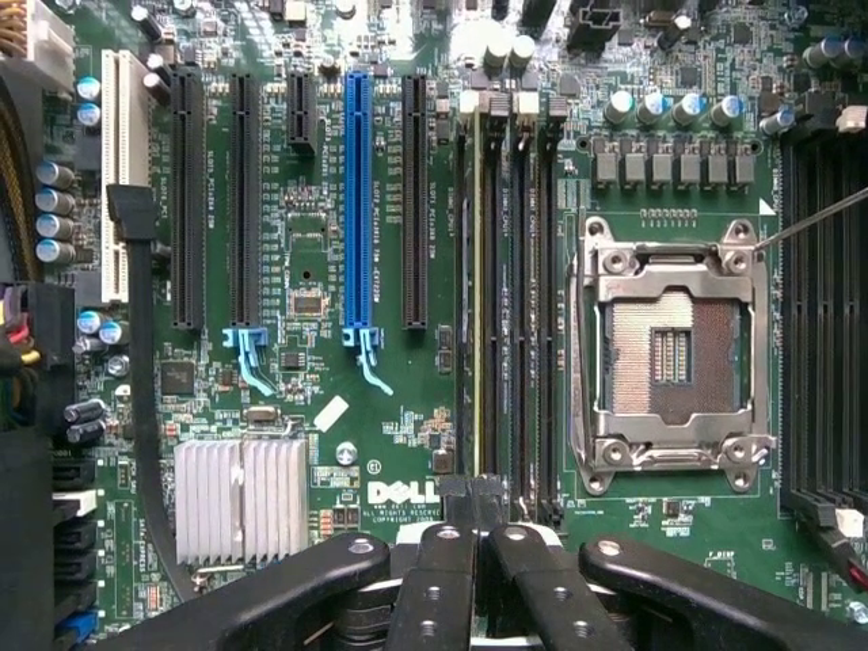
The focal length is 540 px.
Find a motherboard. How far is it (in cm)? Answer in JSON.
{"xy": [463, 229], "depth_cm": 19.5}
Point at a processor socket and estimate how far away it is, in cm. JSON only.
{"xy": [670, 342], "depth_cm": 19.8}
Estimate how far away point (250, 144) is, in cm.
19.0
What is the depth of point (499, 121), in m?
0.182
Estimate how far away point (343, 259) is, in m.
0.197
